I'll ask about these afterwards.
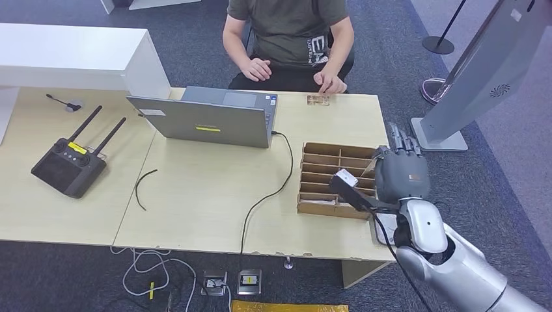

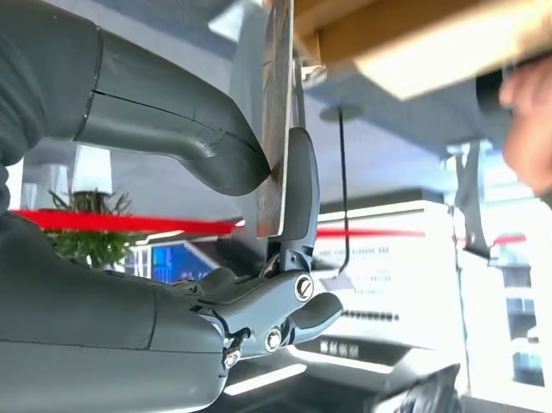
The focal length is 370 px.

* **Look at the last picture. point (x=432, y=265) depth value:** 14.0 feet
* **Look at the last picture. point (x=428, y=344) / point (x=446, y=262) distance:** 3.1 feet
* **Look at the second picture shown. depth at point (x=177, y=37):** 5.2 feet
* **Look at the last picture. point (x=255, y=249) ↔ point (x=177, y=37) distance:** 3.3 feet
